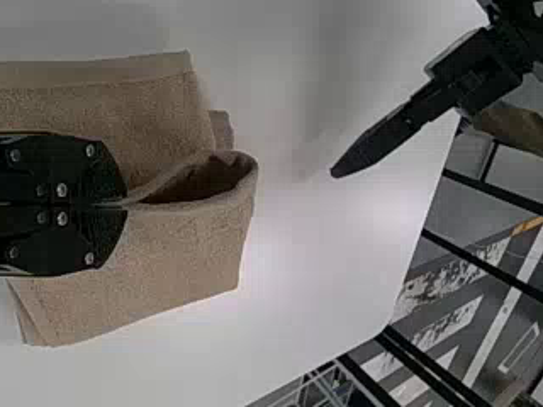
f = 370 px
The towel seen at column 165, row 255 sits 11.6 in from the camera.
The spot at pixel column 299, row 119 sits 15.2 in from the camera.
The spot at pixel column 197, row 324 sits 16.8 in from the camera.
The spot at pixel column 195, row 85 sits 11.5 in from the camera.
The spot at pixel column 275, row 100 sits 14.1 in from the camera.
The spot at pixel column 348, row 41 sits 15.1 in from the camera.
